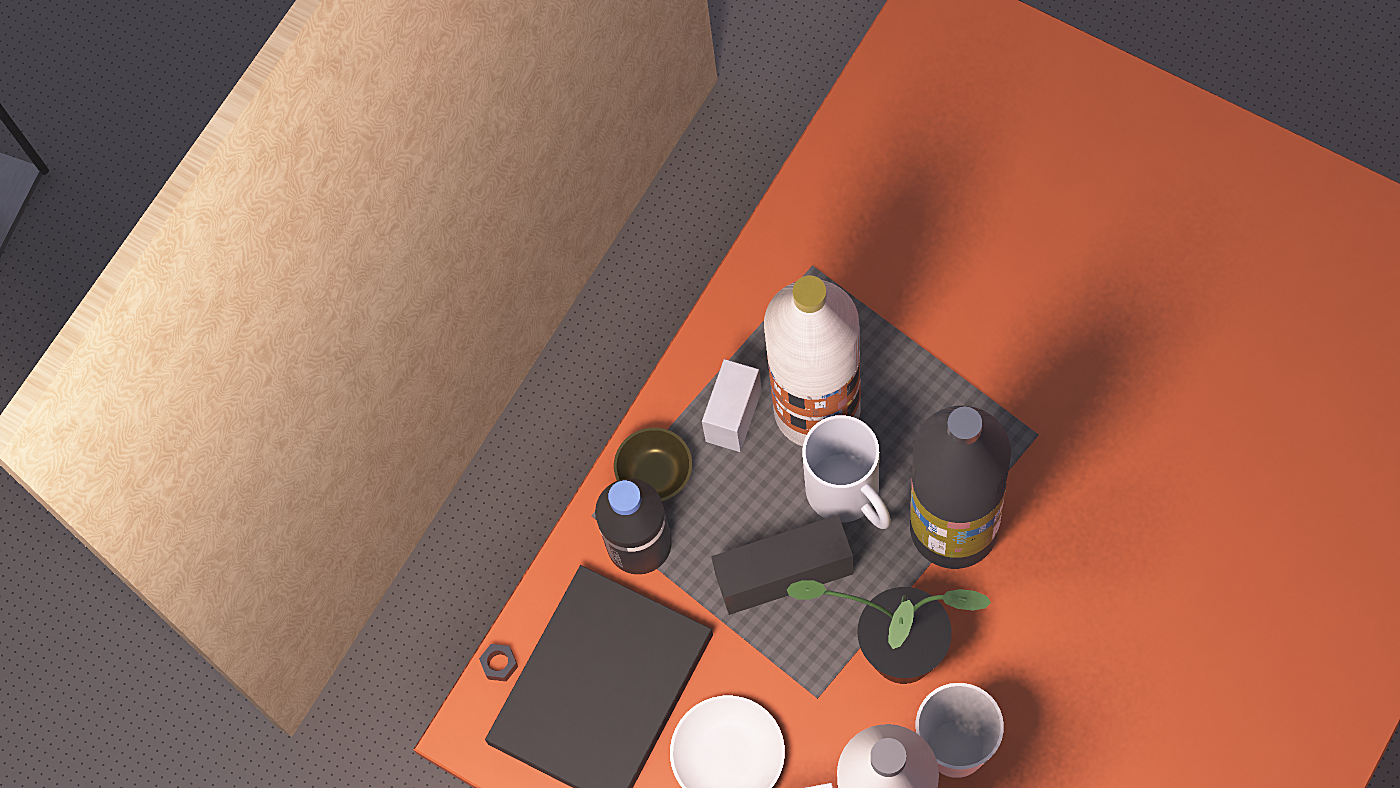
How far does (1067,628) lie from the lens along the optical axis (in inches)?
95.37

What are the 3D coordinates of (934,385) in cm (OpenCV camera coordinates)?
(23.7, -0.9, 251.4)

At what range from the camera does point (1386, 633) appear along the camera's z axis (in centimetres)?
240.0

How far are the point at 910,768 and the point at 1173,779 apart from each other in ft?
1.246

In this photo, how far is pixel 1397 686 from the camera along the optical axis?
7.814ft

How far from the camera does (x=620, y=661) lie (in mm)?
2414

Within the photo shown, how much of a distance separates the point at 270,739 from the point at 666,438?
84.4cm

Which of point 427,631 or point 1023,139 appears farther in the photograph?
point 427,631

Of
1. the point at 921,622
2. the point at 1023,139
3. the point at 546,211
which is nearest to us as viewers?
the point at 921,622

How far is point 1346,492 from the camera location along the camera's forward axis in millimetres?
2450

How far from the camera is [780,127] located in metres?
3.299

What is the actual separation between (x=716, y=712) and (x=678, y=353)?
1.242ft

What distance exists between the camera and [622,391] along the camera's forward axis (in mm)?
3187

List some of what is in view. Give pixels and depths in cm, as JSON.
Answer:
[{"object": "box", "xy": [732, 405], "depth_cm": 245.2}, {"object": "bottle", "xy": [633, 526], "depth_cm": 235.3}]

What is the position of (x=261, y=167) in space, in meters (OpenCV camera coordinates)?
(-0.391, -0.202, 2.215)

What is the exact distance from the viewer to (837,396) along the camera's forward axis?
93.36 inches

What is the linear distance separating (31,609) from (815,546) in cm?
121.7

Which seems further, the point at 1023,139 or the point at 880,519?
the point at 1023,139
